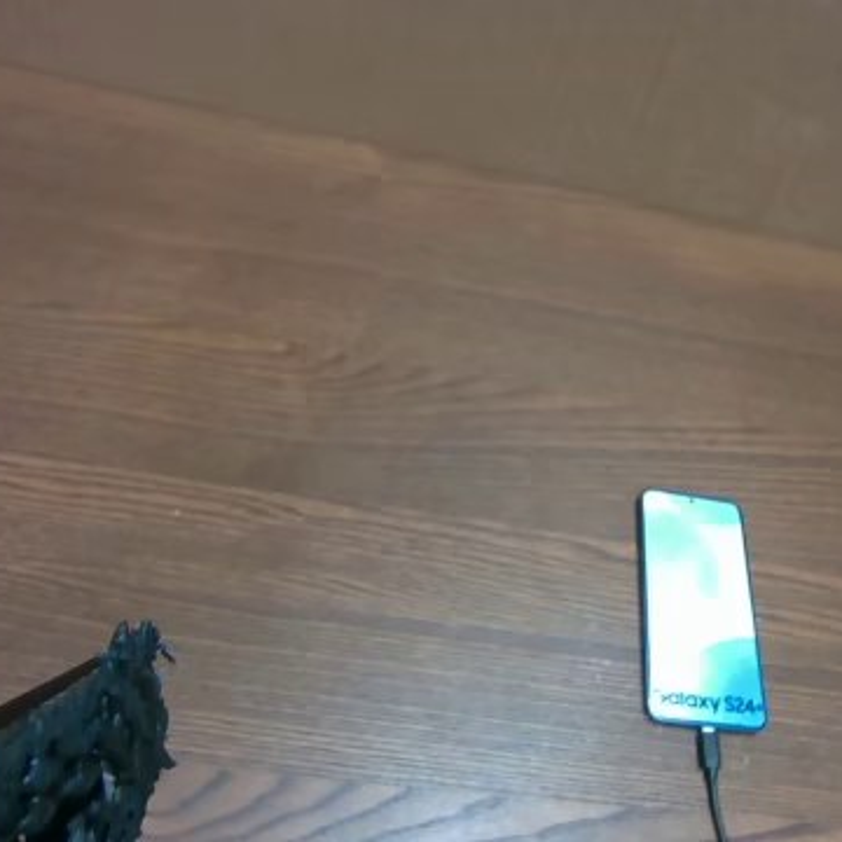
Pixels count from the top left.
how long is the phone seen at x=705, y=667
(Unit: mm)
153 mm

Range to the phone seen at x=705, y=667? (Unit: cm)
46.6 cm

